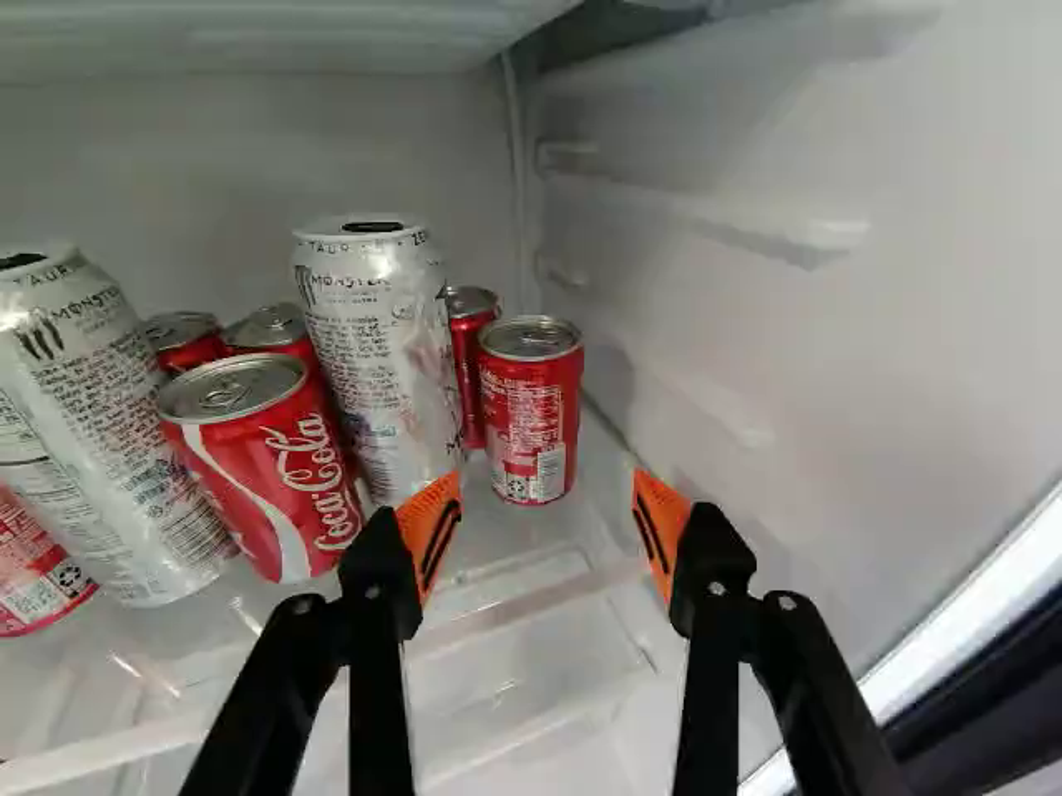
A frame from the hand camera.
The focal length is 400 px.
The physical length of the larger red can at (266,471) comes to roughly 110mm.
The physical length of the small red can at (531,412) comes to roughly 112mm.
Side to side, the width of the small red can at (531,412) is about 54mm.
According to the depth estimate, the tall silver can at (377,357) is 180mm from the camera.
